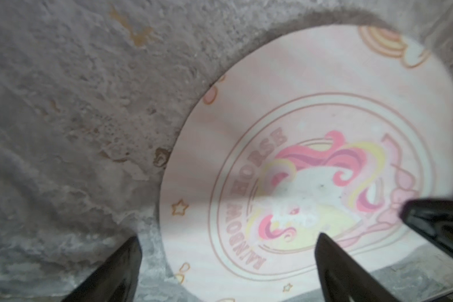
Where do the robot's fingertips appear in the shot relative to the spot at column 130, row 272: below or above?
The robot's fingertips appear above the spot at column 130, row 272 in the shot.

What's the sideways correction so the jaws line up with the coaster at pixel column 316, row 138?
About 4.9 cm to the right.

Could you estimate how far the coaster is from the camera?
I'd estimate 10.8 cm.

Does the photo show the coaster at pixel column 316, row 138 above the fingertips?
Yes.

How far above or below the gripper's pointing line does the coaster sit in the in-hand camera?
Shift 3.7 cm up to line up.

